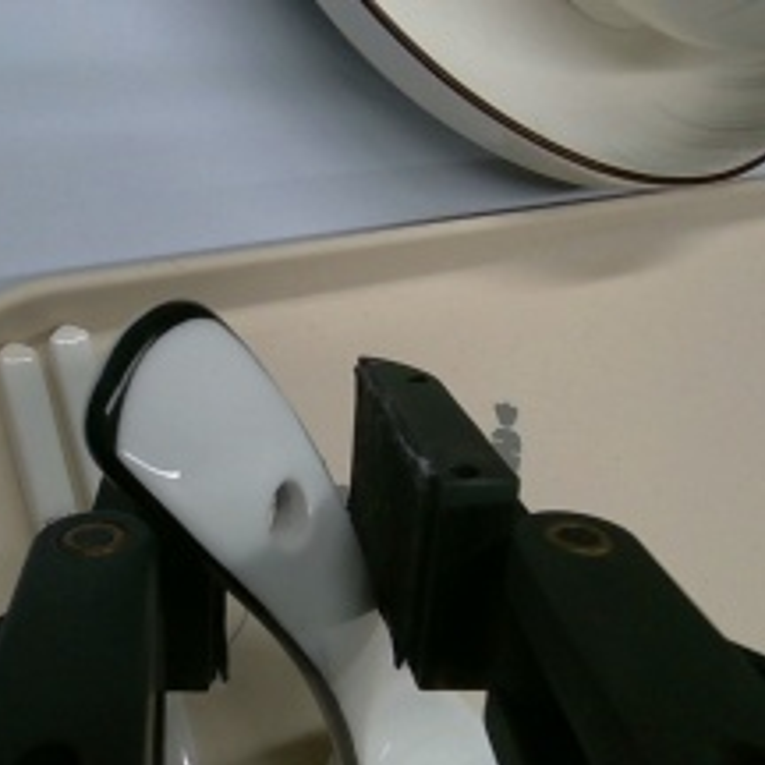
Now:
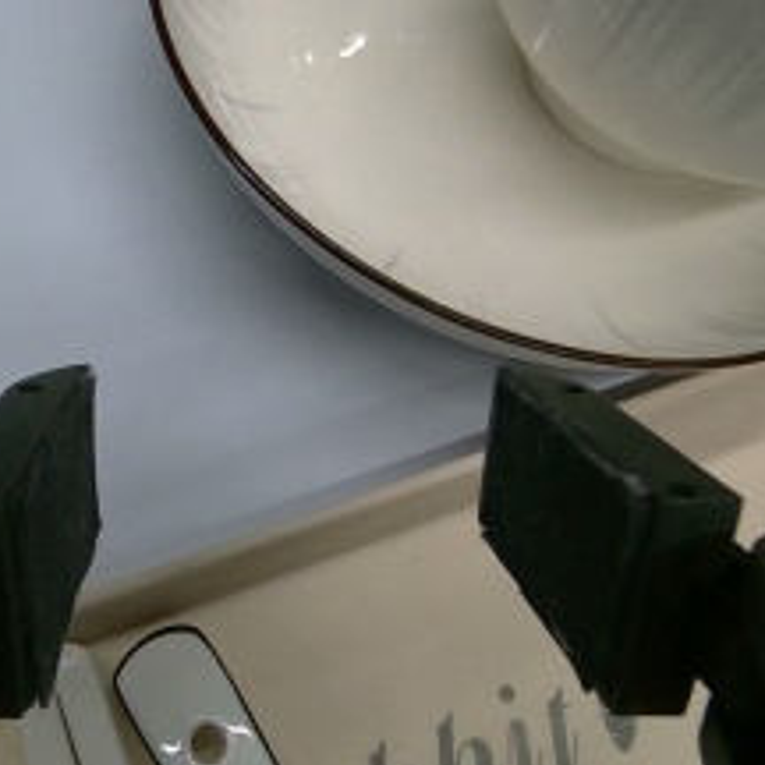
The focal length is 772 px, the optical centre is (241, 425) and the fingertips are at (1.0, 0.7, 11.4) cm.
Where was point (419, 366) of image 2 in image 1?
[392, 149]
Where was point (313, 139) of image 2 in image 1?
out of view
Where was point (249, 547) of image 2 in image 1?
[233, 263]
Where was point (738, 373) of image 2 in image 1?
[634, 206]
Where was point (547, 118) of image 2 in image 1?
out of view
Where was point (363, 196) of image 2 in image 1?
out of view
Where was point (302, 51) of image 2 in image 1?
out of view
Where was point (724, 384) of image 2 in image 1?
[624, 213]
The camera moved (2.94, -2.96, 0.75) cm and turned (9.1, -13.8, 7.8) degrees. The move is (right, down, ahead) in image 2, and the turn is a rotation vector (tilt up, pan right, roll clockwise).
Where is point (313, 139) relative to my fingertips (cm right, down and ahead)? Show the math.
Same point in image 1: out of view, so can't triangulate
Estimated depth ≈ 17.2 cm
Right of the camera = (x - centre x) · depth / focal length = (313 - 241) · 17.2 / 772 = 1.6 cm
Down from the camera = (y - centre y) · depth / focal length = (139 - 425) · 17.2 / 772 = -6.4 cm
From the fingertips = (right, down, depth) - fingertips = (1.6, -6.4, 17.2) - (1.0, 0.7, 11.4) = (0.6, -7.1, 5.8) cm
Between the fingers? no
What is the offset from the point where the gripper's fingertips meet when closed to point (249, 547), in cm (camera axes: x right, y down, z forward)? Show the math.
Same point in image 1: (233, 263)
Lens distortion: small
Without the rotation = (233, 263) rotated by (-9.1, 13.8, -7.8) degrees = (406, 376)
Shift in y = 376 - 547 = -171 px
Pixels from centre = 376 - 425 = -49 px
Depth = (focal length · move down - pixels from centre · move ahead) / shift = (772 · (-2.96) - (-49) · 0.75) / (-171) = (-2285.12 - (-36.75)) / (-171) = -2248.37 / (-171) = 13.1 cm
Right of the camera = (x - centre x) · depth / focal length = (249 - 241) · 13.1 / 772 = 0.1 cm
Down from the camera = (y - centre y) · depth / focal length = (547 - 425) · 13.1 / 772 = 2.1 cm
From the fingertips = (right, down, depth) - fingertips = (0.1, 2.1, 13.1) - (1.0, 0.7, 11.4) = (-0.9, 1.4, 1.7) cm
Between the fingers? no
